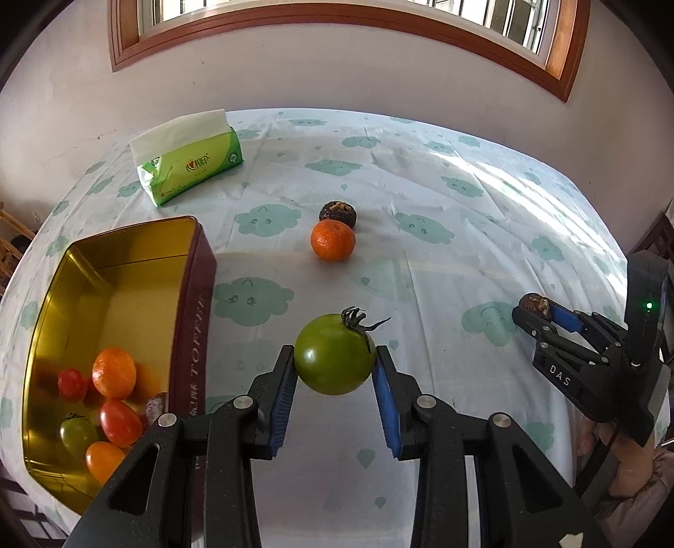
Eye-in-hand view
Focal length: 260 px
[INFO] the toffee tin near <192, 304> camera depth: 15 cm
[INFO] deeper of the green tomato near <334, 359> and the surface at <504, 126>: The surface at <504, 126>
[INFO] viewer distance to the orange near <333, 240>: 21 cm
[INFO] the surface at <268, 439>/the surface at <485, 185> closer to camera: The surface at <268, 439>
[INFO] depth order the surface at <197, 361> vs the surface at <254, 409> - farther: The surface at <197, 361>
